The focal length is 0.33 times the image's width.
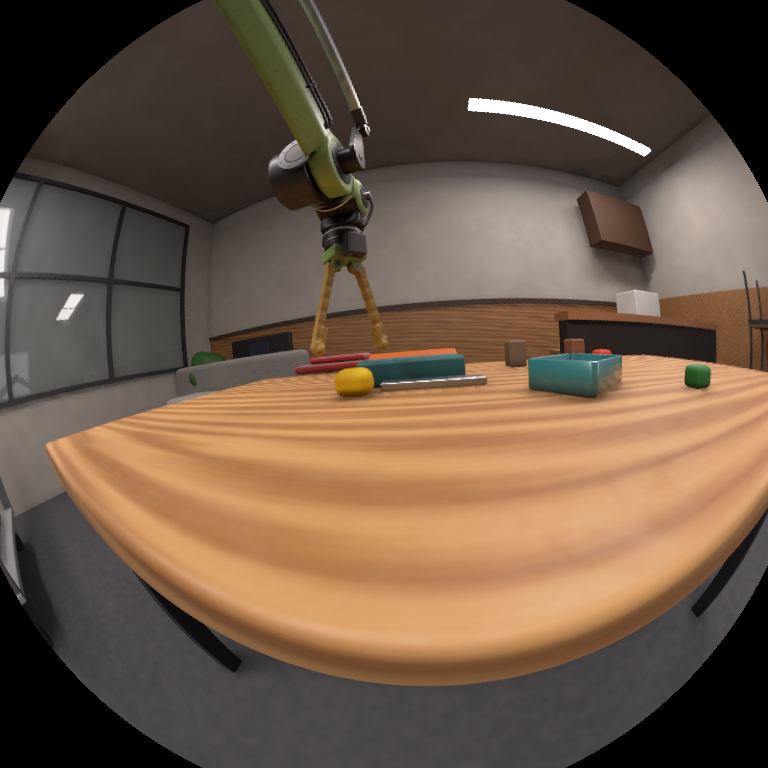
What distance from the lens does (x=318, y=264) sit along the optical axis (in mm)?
2773

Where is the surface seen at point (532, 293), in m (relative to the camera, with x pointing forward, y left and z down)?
(2.445, -1.687, -1.028)

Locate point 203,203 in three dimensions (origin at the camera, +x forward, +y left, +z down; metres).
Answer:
(2.299, 2.517, -2.517)

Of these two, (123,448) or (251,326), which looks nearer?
(123,448)

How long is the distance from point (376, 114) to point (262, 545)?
303.7 centimetres

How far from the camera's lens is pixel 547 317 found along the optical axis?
96.36 inches

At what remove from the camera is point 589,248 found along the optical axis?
219.0cm

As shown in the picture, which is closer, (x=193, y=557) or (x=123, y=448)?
(x=193, y=557)

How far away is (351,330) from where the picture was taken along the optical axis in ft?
9.27

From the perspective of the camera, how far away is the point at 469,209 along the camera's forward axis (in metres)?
2.40

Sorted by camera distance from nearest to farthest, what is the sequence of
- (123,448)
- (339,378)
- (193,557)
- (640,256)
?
(193,557) < (123,448) < (339,378) < (640,256)

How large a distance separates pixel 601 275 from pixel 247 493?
3824mm

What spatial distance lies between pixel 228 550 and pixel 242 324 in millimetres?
3613

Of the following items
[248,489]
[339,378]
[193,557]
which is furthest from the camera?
[339,378]

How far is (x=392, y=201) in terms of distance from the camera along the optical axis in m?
2.52

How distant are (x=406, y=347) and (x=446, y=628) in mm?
2764

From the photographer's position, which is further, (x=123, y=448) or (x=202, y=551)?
(x=123, y=448)

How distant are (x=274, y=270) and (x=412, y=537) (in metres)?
3.47

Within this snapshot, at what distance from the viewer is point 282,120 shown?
1366 millimetres

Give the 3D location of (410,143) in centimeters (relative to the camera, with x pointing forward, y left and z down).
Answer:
(198.0, -30.0, -272.5)

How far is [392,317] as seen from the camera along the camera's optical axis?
2.73 meters

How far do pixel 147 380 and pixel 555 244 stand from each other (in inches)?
200.17

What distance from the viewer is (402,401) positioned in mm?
339
